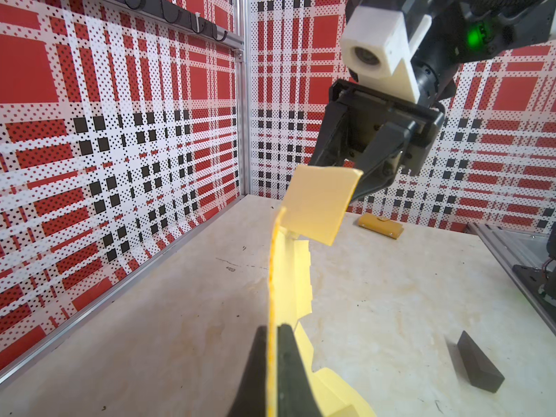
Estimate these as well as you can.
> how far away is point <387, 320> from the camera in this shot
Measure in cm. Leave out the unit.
39.7
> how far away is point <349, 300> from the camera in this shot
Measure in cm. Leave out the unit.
43.0
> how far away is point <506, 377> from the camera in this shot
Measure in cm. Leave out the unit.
32.4
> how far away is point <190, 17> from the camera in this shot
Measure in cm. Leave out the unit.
47.9
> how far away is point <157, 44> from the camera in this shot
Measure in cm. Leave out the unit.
46.5
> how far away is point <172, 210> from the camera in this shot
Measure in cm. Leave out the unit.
60.6
